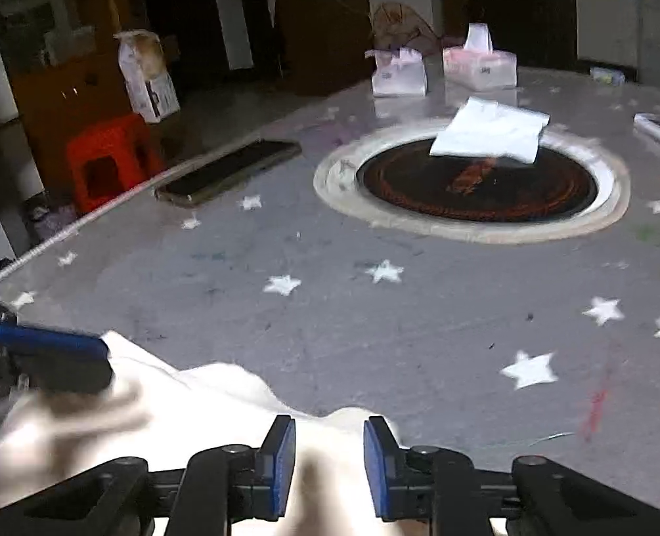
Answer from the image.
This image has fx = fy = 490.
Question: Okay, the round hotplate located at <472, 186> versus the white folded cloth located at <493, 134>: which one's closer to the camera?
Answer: the round hotplate

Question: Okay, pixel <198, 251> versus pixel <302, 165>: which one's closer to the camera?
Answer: pixel <198, 251>

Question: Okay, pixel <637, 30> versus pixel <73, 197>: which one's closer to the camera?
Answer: pixel <73, 197>

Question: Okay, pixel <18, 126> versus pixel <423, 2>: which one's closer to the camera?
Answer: pixel <18, 126>

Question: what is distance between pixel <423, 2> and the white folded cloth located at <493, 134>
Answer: 3.89 metres

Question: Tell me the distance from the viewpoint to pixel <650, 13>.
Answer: 3.25 metres

